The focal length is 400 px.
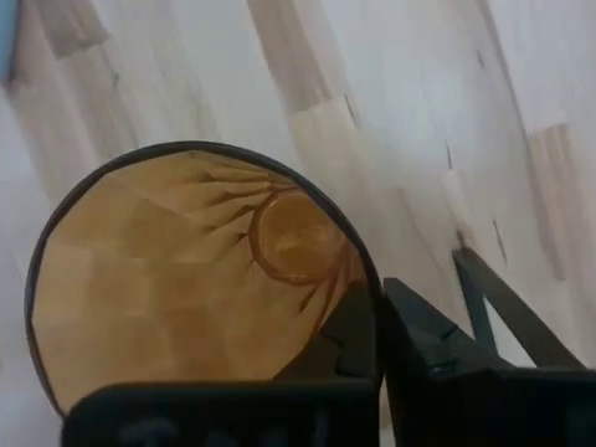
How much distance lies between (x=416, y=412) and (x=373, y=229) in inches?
7.33

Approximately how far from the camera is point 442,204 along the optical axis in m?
0.240

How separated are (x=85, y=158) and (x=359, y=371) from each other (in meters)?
0.272

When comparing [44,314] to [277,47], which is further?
[277,47]

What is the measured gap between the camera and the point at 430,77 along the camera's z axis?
0.231m

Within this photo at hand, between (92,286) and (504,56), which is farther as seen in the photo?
(504,56)

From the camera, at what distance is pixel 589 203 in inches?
8.81

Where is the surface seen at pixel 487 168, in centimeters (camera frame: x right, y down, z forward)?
(11.3, -3.3, 23.2)

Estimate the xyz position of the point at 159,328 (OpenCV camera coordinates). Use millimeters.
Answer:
(-44, 34, 134)

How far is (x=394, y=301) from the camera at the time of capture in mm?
88

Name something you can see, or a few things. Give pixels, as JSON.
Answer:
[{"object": "tumbler", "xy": [198, 279]}]

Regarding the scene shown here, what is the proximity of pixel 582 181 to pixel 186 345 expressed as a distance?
9.07 inches

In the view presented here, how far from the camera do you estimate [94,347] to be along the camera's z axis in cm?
11.8

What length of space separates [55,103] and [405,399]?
293 millimetres

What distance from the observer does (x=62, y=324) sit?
0.111 metres

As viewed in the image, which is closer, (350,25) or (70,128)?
(350,25)

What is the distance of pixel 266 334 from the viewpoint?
5.79 inches

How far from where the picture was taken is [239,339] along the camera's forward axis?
14.5 cm
